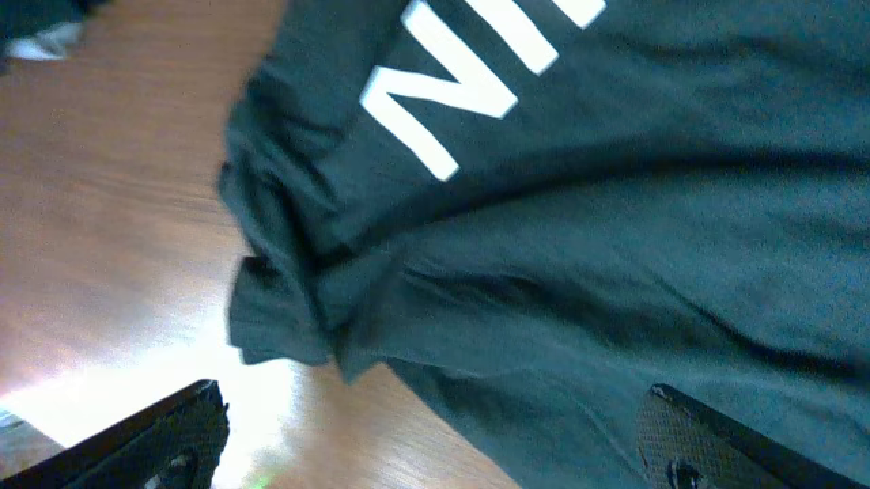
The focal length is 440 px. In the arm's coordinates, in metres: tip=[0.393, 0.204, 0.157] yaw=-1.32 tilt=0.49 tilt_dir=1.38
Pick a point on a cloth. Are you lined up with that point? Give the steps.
Cloth: at (551, 211)
Spot straight below the gripper: (562, 246)
Offset right in the image: about -0.006 m
Offset up in the image: about 0.019 m
Image right, in the arm's axes = (cos(yaw), sin(yaw)) = (cos(-1.32), sin(-1.32)) = (0.248, -0.969)
Image up, in the arm's axes = (-sin(yaw), cos(yaw)) = (0.969, 0.248)
Move = offset right * image right + offset up * image up = -0.006 * (0.248, -0.969) + 0.019 * (0.969, 0.248) = (0.017, 0.011) m
New position = tip + move = (0.393, 0.204) + (0.017, 0.011) = (0.410, 0.215) m
Length of the move = sqrt(0.017^2 + 0.011^2) = 0.02025 m
Lined up (within 0.02 m)? 0.02025 >= 0.02, so no
